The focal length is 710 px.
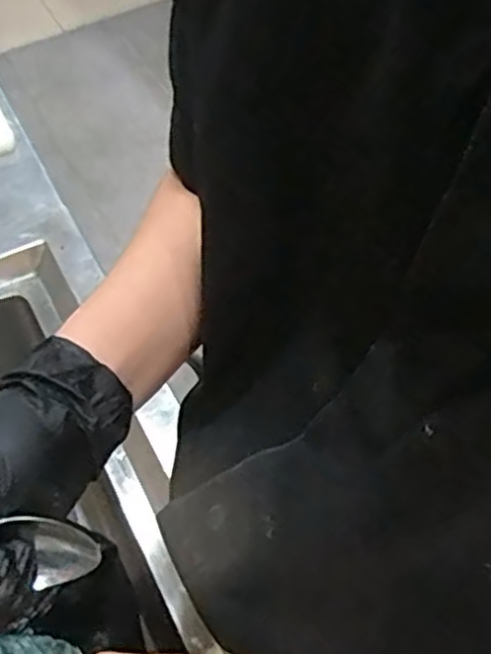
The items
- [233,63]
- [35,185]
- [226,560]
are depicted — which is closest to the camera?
[233,63]

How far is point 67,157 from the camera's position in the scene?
2.01 metres

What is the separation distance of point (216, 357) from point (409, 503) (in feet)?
0.55

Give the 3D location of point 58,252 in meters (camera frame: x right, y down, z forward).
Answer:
(-0.198, -0.079, 0.729)

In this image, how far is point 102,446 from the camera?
0.33 meters

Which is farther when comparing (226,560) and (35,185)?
(35,185)

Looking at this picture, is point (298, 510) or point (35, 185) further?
point (35, 185)

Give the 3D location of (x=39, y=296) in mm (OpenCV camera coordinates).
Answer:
(-216, -32, 720)

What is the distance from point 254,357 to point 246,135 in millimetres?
115

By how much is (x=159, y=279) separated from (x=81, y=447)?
99 mm

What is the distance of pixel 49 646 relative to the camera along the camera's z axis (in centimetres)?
28.2

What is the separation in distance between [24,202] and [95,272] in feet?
0.56

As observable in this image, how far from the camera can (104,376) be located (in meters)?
0.33

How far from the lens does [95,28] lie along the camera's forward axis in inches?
95.10

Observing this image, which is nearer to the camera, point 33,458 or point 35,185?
point 33,458

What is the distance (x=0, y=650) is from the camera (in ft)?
0.85

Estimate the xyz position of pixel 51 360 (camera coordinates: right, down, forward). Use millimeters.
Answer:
(-92, 15, 326)

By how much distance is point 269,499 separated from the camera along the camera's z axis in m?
0.30

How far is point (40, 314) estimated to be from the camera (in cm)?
71.5

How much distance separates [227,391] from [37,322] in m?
0.38

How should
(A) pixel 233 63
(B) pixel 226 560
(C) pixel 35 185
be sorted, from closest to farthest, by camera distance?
1. (A) pixel 233 63
2. (B) pixel 226 560
3. (C) pixel 35 185

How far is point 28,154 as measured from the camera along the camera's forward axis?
849 mm

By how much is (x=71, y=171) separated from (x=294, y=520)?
188.2 centimetres
